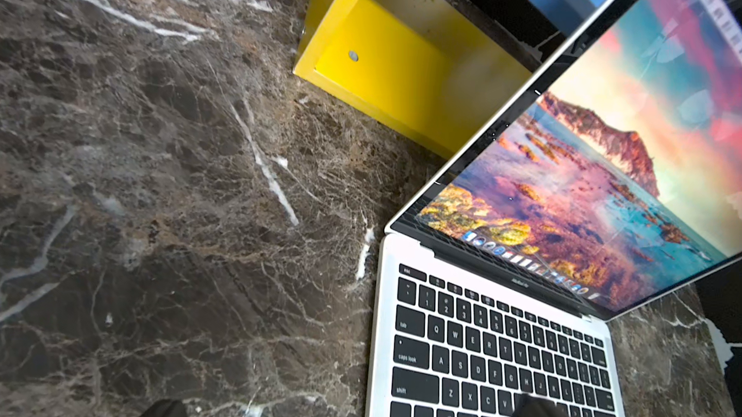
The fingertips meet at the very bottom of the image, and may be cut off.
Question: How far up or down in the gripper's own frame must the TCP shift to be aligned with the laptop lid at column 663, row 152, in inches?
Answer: Up by 0.9 in

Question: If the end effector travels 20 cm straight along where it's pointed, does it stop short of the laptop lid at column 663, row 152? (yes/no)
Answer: No

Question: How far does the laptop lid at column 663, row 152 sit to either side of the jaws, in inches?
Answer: Right by 7.8 in

